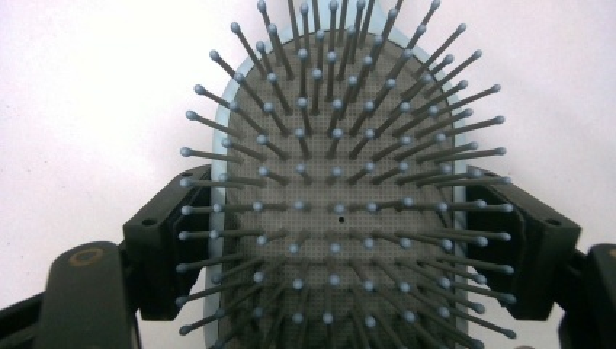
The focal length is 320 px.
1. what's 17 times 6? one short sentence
17 times 6 is 102.
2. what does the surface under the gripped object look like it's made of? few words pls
Can't tell, just plain white
3. Depth of pixel (574, 143) minus depth of pixel (568, 298)?
6.2 centimeters.
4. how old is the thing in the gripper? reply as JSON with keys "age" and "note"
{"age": null, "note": "can't tell its age from a photo"}
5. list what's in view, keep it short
hairbrush, black gripper fingers, white surface
